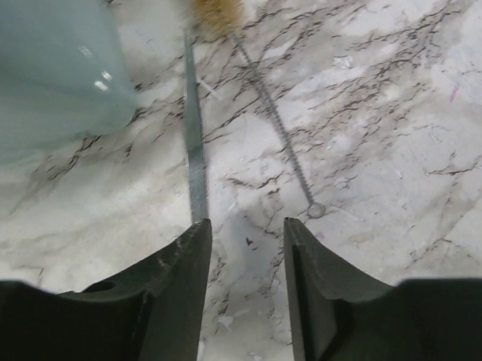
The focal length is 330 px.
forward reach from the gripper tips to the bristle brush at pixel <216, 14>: 11.0 centimetres
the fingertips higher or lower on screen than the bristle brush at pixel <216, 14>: lower
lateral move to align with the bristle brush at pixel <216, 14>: left: 1.9 centimetres
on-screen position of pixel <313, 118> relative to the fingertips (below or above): above
